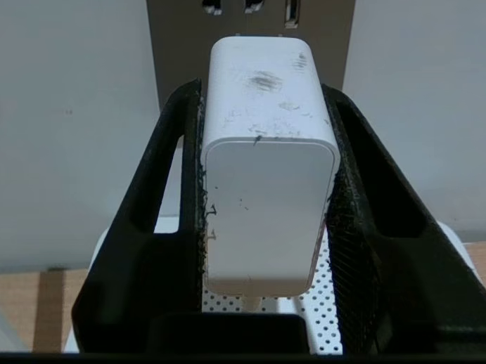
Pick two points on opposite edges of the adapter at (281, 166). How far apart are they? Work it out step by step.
True span ≈ 2.9 cm
Edge pixels: (203, 166), (339, 166)
Span in pixels = 339 − 203 = 136 px
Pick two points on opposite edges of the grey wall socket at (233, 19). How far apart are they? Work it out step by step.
True span ≈ 8.3 cm
Edge pixels: (149, 29), (353, 7)
Span in pixels = √((353 − 149)² + (29 − 7)²) = 205 px
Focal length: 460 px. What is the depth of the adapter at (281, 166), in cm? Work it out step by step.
Depth = focal length × true span ÷ span in pixels = 460 × 2.9 ÷ 136 = 9.8 cm
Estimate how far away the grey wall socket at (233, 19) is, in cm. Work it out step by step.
Depth = focal length × true span ÷ span in pixels = 460 × 8.3 ÷ 205 = 18.6 cm
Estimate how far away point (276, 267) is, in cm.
11.7
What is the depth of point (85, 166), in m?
0.235
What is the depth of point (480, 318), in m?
0.067
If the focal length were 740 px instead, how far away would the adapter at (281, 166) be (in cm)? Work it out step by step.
Depth = focal length × true span ÷ span in pixels = 740 × 2.9 ÷ 136 = 15.8 cm
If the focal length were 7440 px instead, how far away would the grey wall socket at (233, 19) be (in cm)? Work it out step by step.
Depth = focal length × true span ÷ span in pixels = 7440 × 8.3 ÷ 205 = 301.2 cm
